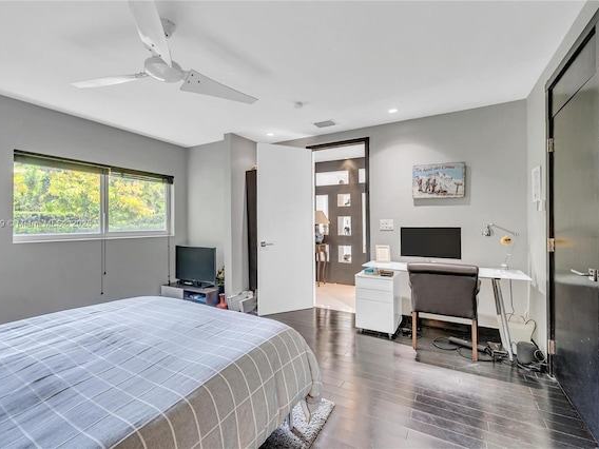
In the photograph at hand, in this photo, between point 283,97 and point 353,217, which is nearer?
point 283,97

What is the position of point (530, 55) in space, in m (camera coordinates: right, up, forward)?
(1.77, 1.29, 2.15)

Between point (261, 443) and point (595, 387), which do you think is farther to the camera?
point (595, 387)

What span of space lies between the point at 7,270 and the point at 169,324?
2456 millimetres

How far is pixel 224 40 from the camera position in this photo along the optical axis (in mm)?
1895

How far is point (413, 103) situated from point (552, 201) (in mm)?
1575

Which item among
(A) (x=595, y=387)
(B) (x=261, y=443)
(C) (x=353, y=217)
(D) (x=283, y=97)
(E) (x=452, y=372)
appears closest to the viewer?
(B) (x=261, y=443)

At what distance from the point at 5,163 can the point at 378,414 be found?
4.06 metres

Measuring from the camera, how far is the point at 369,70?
231cm

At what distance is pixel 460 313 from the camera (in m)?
2.53

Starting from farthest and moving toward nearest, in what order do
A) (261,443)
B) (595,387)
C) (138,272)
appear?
(138,272) > (595,387) > (261,443)

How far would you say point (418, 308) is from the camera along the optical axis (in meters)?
2.71

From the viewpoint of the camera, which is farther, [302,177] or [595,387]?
[302,177]

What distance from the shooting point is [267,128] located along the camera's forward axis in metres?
3.77

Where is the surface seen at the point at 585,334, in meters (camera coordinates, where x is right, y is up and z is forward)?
(1.69, -0.65, 1.67)

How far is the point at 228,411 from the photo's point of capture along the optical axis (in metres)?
1.08

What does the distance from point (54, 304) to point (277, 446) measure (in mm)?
3104

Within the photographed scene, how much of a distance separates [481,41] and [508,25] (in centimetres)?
17

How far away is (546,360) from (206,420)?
275 centimetres

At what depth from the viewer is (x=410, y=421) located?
174 cm

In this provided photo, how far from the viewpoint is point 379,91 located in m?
2.71

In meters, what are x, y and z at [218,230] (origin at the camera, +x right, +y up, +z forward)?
(-1.32, -0.09, 4.49)

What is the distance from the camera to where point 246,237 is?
4234 mm
